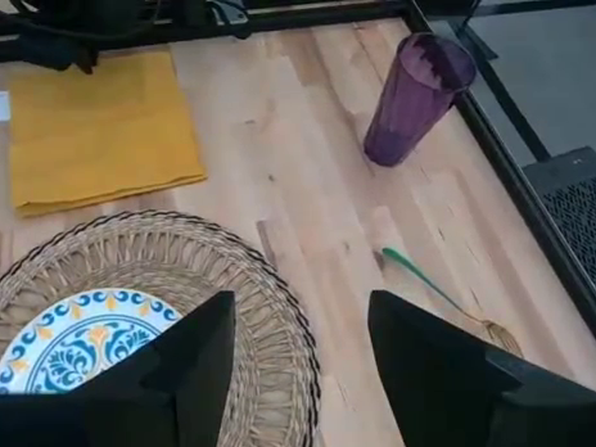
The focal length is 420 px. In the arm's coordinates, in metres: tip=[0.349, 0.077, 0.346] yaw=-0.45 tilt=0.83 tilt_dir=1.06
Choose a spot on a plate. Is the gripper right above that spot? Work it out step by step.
Plate: pixel (100, 323)
Spot straight below the gripper: (250, 408)
Gap right in the image ≈ -0.157 m
Gap up in the image ≈ 0.080 m
Image right, in the arm's axes = (cos(yaw), sin(yaw)) = (cos(-0.45), sin(-0.45)) = (0.900, -0.435)
Image up, in the arm's axes = (-sin(yaw), cos(yaw)) = (0.435, 0.900)
Move = gap right · image right + gap up · image up = -0.157 · (0.900, -0.435) + 0.080 · (0.435, 0.900) = (-0.107, 0.140) m
New position = tip + move = (0.349, 0.077) + (-0.107, 0.140) = (0.242, 0.217) m
Distance to move = √((-0.107)² + 0.140²) = 0.176 m
Lined up (within 0.02 m)? 0.176 ≥ 0.02, so no
